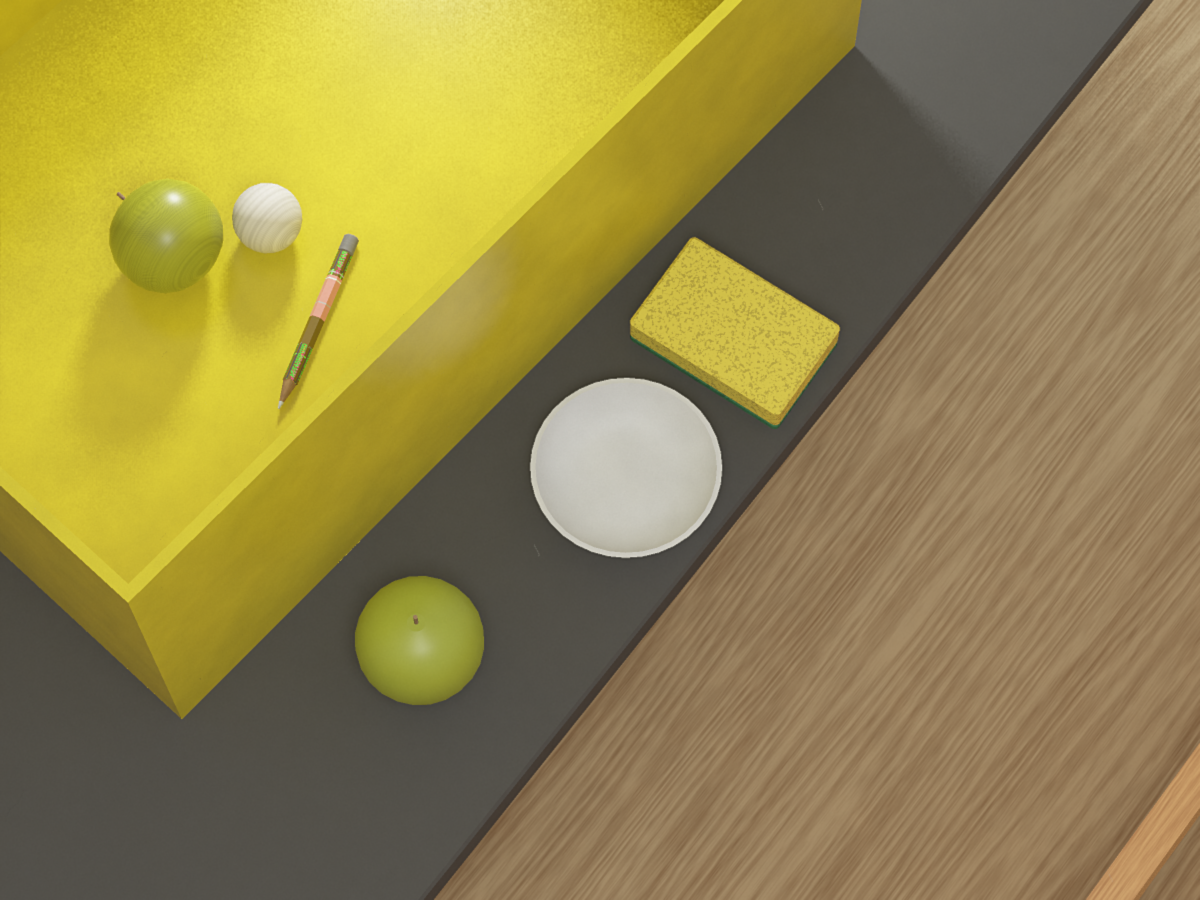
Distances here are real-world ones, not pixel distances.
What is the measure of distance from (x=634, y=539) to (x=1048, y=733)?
0.849m

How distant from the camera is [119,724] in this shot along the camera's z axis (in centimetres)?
184.4

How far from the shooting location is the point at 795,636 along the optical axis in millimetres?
2656

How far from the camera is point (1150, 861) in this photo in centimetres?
169.0

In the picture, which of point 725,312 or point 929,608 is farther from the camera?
point 929,608

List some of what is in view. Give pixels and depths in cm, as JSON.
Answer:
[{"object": "pencil", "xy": [318, 315], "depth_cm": 192.3}, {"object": "ball", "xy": [267, 218], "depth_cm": 191.1}]

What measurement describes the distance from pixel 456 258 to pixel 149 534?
25.5 cm

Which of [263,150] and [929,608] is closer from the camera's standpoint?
[263,150]

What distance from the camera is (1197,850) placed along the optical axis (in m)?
2.589

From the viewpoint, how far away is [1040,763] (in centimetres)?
261.6

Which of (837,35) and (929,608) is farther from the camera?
(929,608)

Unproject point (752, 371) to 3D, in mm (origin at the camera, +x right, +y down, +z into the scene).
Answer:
(91, -47, 1893)

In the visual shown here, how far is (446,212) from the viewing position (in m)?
1.957

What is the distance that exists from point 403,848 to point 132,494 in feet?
0.896

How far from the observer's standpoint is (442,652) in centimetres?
179.3

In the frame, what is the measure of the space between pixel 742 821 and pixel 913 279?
0.778 meters

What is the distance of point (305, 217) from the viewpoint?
195.6 centimetres

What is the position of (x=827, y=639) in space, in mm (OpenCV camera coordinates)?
(191, 159, 2655)
